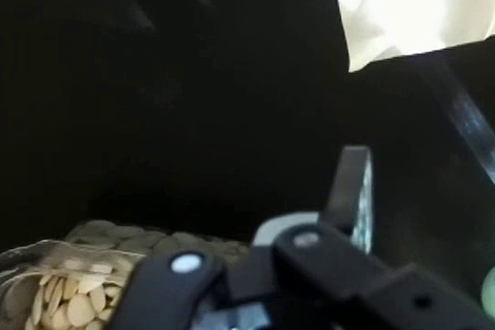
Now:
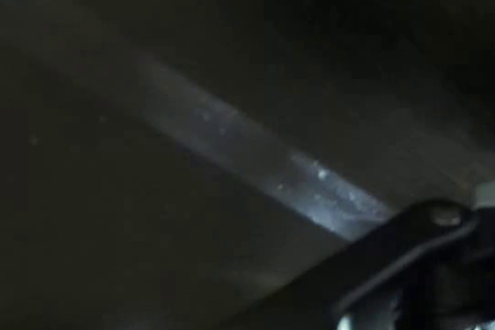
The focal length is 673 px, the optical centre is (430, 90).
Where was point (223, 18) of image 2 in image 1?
[491, 84]
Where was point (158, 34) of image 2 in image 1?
[465, 83]
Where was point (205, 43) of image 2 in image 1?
[480, 91]
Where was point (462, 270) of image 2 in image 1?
on the gripper
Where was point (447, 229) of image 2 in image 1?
on the gripper
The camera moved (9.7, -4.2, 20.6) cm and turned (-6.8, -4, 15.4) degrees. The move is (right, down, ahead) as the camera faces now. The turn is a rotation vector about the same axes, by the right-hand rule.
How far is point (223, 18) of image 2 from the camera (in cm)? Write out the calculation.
Match in image 1: (491, 84)
Lens distortion: small
With the camera's turn undone = (491, 84) rotated by (6.8, 4, -15.4) degrees = (524, -19)
Disparity in x = 524 - 223 = 301 px
Pixels from centre = 524 - 430 = 94 px
Depth = (focal length * move right - pixels from centre * move ahead) / disparity = (673 * 9.7 - 94 * 20.6) / 301 = (6528.1 - 1936.4) / 301 = 4591.7 / 301 = 15.3 cm
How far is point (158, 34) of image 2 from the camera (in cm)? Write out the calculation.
Match in image 1: (465, 83)
Lens distortion: small
With the camera's turn undone = (465, 83) rotated by (6.8, 4, -15.4) degrees = (498, -12)
Disparity in x = 498 - 158 = 340 px
Pixels from centre = 498 - 430 = 68 px
Depth = (focal length * move right - pixels from centre * move ahead) / disparity = (673 * 9.7 - 68 * 20.6) / 340 = (6528.1 - 1400.8) / 340 = 5127.3 / 340 = 15.1 cm
